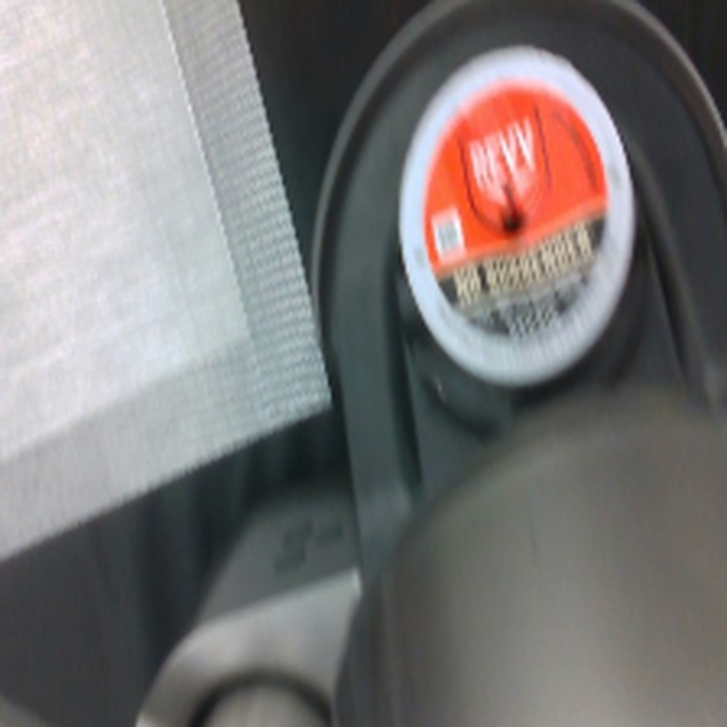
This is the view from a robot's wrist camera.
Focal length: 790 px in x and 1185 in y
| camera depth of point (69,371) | 50.8 centimeters |
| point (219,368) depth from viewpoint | 49.8 centimeters |
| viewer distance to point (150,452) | 51.2 centimeters |
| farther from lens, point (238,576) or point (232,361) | Point (232,361) |
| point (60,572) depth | 53.1 centimeters |
